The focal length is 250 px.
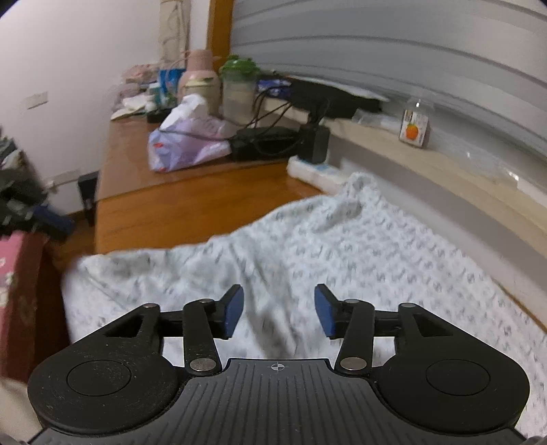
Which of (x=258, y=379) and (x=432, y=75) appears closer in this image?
(x=258, y=379)

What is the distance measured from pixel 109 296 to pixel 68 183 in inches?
70.91

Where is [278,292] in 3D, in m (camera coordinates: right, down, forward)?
(-0.002, 0.055, 0.221)

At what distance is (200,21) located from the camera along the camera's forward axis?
0.882 m

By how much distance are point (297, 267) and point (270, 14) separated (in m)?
0.783

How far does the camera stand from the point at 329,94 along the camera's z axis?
1.255 ft

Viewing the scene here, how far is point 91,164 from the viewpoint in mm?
1316

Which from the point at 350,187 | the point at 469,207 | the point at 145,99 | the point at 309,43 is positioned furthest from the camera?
the point at 145,99

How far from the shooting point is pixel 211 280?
22.4cm

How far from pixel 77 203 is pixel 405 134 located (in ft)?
6.572

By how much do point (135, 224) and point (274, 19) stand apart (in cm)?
71.1

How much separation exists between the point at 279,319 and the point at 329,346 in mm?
45

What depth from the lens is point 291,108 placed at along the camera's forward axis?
19.34 inches

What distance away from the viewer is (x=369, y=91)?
0.394 meters

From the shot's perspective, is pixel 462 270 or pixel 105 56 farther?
pixel 105 56

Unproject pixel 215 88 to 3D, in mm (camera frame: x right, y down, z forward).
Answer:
(-169, -374, 585)

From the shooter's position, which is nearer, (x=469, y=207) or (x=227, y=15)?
(x=469, y=207)

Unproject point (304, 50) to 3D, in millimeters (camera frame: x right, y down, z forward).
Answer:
(63, -461, 538)

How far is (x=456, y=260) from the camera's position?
10.65 inches

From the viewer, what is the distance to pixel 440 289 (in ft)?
0.761

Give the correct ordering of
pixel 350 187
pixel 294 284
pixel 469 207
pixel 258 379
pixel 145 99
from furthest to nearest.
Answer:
pixel 145 99, pixel 350 187, pixel 469 207, pixel 294 284, pixel 258 379

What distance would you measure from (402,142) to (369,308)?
0.321 metres

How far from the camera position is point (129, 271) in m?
0.215
